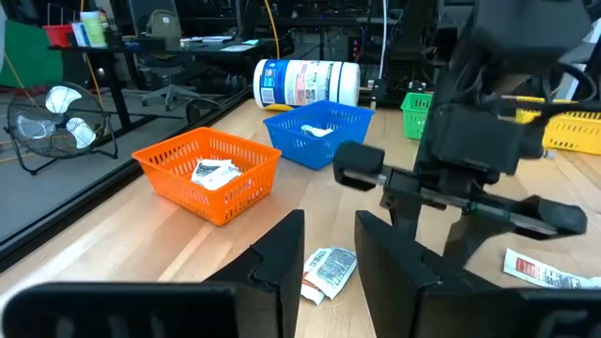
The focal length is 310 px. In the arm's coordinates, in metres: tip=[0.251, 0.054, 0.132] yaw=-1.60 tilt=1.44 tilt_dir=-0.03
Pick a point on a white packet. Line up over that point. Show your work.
White packet: at (329, 276)
Spot straight below the gripper: below the image
Offset right in the image ~ 0.013 m
Offset up in the image ~ 0.106 m
Image right, in the arm's axes = (cos(yaw), sin(yaw)) = (cos(-1.60), sin(-1.60)) = (-0.029, -1.000)
Image up, in the arm's axes = (-sin(yaw), cos(yaw)) = (1.000, -0.029)
Move = offset right * image right + offset up * image up = 0.013 * (-0.029, -1.000) + 0.106 * (1.000, -0.029) = (0.106, -0.016) m
Target = tip + move = (0.251, 0.054) + (0.106, -0.016) = (0.357, 0.038) m
Length of the move = sqrt(0.106**2 + (-0.016)**2) = 0.107 m
Already lined up (within 0.02 m)? 0.107 >= 0.02, so no
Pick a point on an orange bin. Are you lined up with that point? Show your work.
Orange bin: at (167, 160)
Spot straight below the gripper: below the image
Offset right in the image ~ -0.193 m
Offset up in the image ~ 0.283 m
Image right, in the arm's axes = (cos(yaw), sin(yaw)) = (cos(-1.60), sin(-1.60)) = (-0.029, -1.000)
Image up, in the arm's axes = (-sin(yaw), cos(yaw)) = (1.000, -0.029)
Move = offset right * image right + offset up * image up = -0.193 * (-0.029, -1.000) + 0.283 * (1.000, -0.029) = (0.289, 0.185) m
Target = tip + move = (0.251, 0.054) + (0.289, 0.185) = (0.540, 0.239) m
Length of the move = sqrt(0.289**2 + 0.185**2) = 0.343 m
Lined up (within 0.02 m)? 0.343 >= 0.02, so no
